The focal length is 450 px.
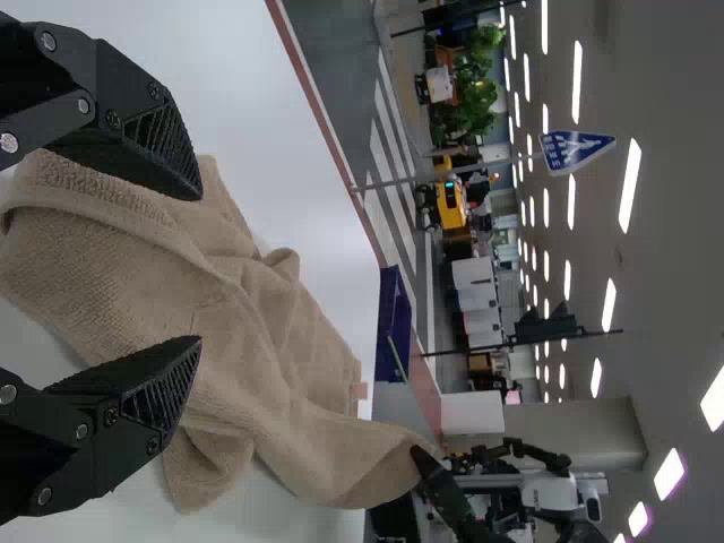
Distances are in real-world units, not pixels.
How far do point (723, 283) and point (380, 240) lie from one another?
9.347 feet

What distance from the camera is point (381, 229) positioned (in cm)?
463.7

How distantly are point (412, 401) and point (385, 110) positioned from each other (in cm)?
361.1

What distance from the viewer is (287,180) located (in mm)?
533

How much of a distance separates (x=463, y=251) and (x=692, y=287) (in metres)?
5.246

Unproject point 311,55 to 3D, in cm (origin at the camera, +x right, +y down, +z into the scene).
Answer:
(-36.3, -154.9, 324.1)

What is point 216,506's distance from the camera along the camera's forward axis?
1.058 ft

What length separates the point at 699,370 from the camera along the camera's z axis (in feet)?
12.909

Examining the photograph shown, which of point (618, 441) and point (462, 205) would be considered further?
point (462, 205)

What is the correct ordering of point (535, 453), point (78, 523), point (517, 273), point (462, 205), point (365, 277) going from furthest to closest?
point (517, 273)
point (462, 205)
point (535, 453)
point (365, 277)
point (78, 523)

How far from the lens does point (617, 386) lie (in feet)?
21.284

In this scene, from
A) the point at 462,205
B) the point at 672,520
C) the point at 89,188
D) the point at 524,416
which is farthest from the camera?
the point at 462,205

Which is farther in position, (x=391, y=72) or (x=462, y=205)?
(x=462, y=205)

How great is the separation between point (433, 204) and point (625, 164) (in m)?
3.080

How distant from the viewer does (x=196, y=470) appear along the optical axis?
293 millimetres

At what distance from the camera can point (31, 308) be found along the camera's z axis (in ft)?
0.691

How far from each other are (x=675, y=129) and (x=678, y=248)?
3.449 ft

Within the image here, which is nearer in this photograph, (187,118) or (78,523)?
(78,523)

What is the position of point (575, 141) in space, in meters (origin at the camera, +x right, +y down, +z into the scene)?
(1.559, -0.913, 3.216)

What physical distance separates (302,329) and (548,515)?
9.801ft

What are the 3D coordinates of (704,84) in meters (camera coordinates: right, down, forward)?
(2.495, -1.332, 3.202)

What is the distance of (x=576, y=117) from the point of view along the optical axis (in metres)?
6.370

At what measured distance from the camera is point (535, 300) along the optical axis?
365.01 inches
